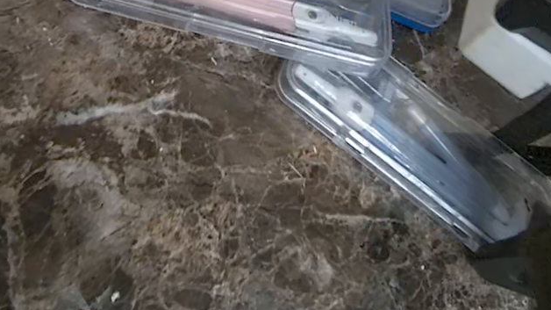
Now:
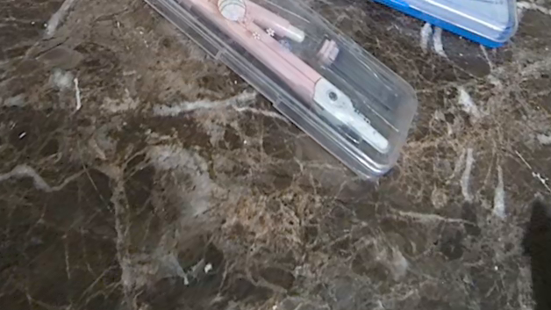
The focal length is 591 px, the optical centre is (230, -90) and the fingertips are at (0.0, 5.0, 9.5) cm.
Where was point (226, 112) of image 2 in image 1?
[141, 117]
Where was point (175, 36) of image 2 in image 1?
[88, 30]
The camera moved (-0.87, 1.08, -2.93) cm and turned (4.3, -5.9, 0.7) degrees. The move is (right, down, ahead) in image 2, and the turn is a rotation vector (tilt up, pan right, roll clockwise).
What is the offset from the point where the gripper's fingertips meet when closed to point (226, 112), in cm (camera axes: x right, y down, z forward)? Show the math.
In image 1: (141, 117)
Lens distortion: small
Without the rotation = (141, 117) rotated by (-4.3, 5.9, -0.7) degrees = (204, 167)
Parallax in y = 167 − 112 = 55 px
Pixels from centre = 167 − (-90) = 257 px
Depth = (focal length × move down − pixels from centre × move ahead) / parallax = (591 × 1.08 − 257 × (-2.93)) / 55 = (638.28 − (-753.01)) / 55 = 1391.29 / 55 = 25.3 cm
Right of the camera ≈ -0.2 cm
Down from the camera ≈ 8.1 cm
Offset = (right, down, depth) − fingertips = (-0.2, 8.1, 25.3) − (0.0, 5.0, 9.5) = (-0.2, 3.1, 15.8) cm
If I closed now, would that point be between the fingertips? no
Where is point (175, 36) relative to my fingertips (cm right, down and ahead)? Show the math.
In image 1: (88, 30)
Lens distortion: small
Without the rotation = (88, 30) rotated by (-4.3, 5.9, -0.7) degrees = (151, 76)
Parallax in y = 76 − 36 = 40 px
Pixels from centre = 76 − (-90) = 166 px
Depth = (focal length × move down − pixels from centre × move ahead) / parallax = (591 × 1.08 − 166 × (-2.93)) / 40 = (638.28 − (-486.38)) / 40 = 1124.66 / 40 = 28.1 cm
Right of the camera ≈ -2.6 cm
Down from the camera ≈ 5.6 cm
Offset = (right, down, depth) − fingertips = (-2.6, 5.6, 28.1) − (0.0, 5.0, 9.5) = (-2.6, 0.6, 18.6) cm
If I closed now, would that point be between the fingertips? no
